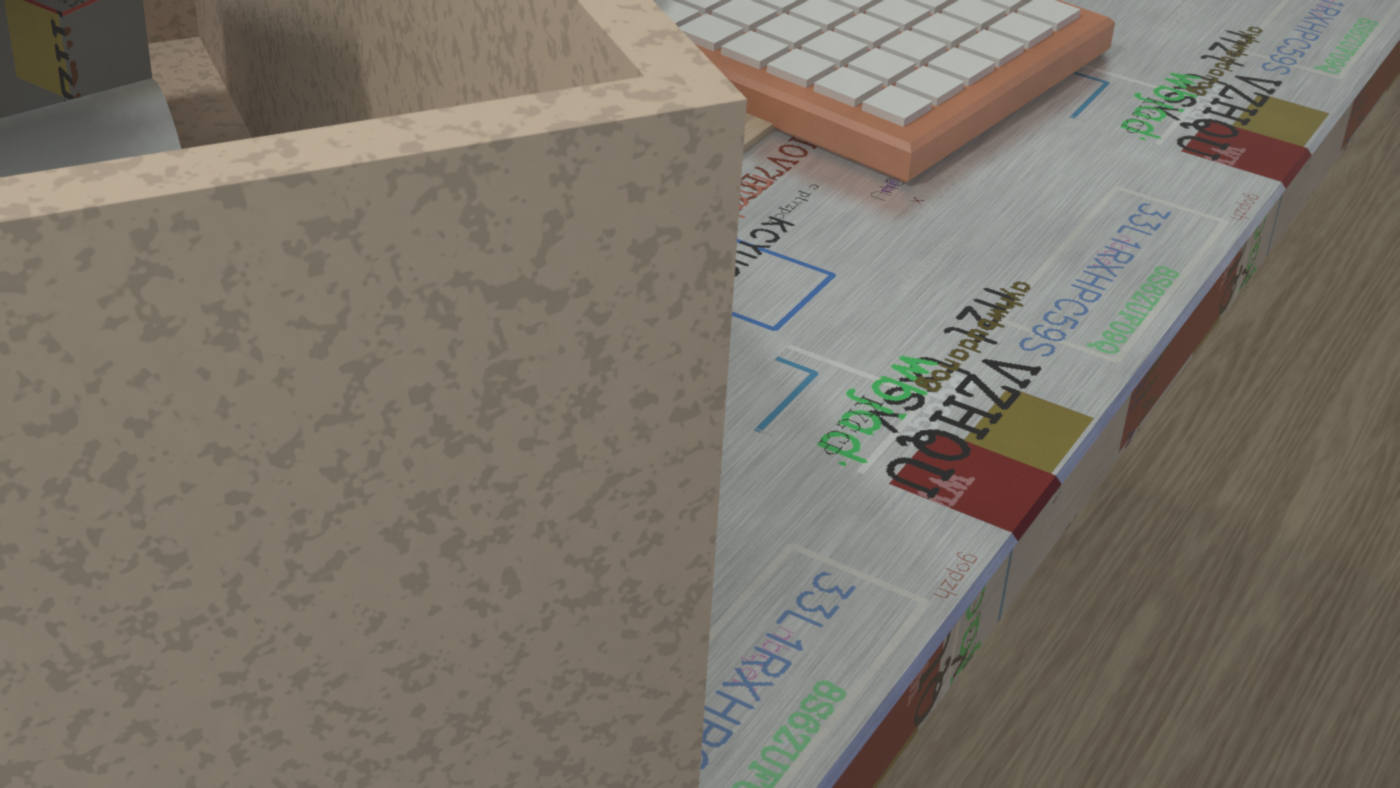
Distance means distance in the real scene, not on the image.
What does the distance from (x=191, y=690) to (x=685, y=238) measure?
0.107 meters

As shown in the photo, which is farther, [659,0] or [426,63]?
[659,0]

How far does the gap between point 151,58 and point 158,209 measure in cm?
41.6

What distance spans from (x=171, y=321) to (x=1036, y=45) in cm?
45.8

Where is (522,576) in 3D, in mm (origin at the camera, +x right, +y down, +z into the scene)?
(-30, 31, 338)

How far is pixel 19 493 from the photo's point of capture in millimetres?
288

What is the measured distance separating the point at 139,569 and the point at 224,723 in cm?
3.7

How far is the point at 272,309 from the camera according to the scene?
0.288 m

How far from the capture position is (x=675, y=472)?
13.34 inches

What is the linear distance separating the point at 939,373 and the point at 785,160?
12.1 cm

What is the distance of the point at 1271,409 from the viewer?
188.7 centimetres

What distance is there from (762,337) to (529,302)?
256mm

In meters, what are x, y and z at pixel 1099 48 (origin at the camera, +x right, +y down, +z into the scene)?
(0.140, -0.121, 0.707)

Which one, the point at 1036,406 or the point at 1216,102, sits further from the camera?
the point at 1216,102

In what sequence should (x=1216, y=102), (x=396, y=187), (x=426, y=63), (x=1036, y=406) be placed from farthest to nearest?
(x=1216, y=102) → (x=1036, y=406) → (x=426, y=63) → (x=396, y=187)

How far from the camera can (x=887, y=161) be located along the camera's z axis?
2.070 feet

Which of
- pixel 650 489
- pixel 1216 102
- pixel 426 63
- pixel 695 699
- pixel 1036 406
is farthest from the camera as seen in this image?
pixel 1216 102

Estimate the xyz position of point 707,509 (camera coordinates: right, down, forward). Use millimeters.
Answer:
(1, 20, 347)

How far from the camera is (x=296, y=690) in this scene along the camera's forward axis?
331 mm

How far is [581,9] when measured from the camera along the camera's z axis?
326 millimetres

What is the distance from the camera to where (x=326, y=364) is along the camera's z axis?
29.7 cm

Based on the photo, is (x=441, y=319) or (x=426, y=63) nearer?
(x=441, y=319)

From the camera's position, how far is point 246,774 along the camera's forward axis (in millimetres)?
337
